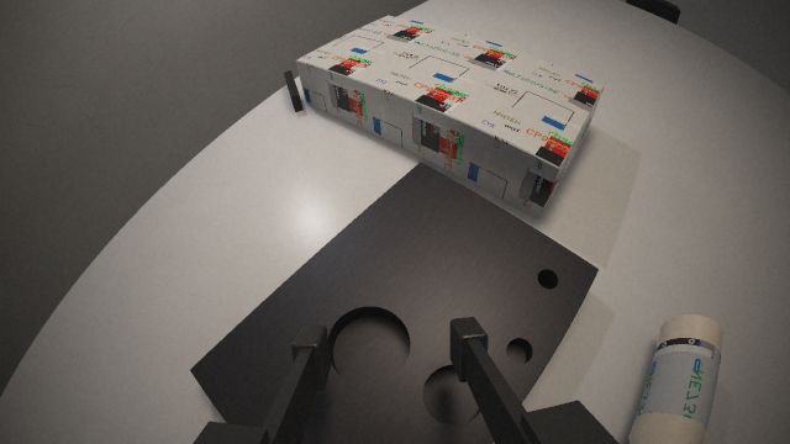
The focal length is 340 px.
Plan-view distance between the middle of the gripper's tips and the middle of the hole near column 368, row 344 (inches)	0.6
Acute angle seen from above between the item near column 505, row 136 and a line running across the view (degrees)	39
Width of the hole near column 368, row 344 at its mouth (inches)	1.6
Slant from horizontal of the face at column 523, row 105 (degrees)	0
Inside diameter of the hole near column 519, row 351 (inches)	0.5
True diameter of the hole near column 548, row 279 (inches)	0.5
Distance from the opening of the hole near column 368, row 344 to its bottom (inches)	0.6
